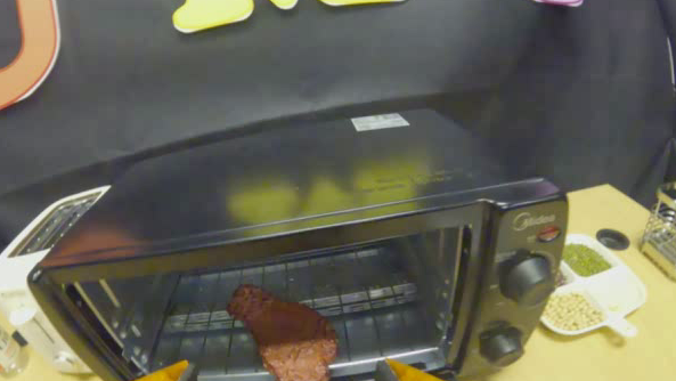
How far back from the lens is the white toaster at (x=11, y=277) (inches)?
Roughly 8.5 inches
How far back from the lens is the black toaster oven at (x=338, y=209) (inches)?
Roughly 7.5 inches
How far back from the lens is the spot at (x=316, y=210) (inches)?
Roughly 7.5 inches
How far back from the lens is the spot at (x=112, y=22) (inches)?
Roughly 16.0 inches
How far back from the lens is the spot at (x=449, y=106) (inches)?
Roughly 21.7 inches
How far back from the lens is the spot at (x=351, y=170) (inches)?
Roughly 9.5 inches
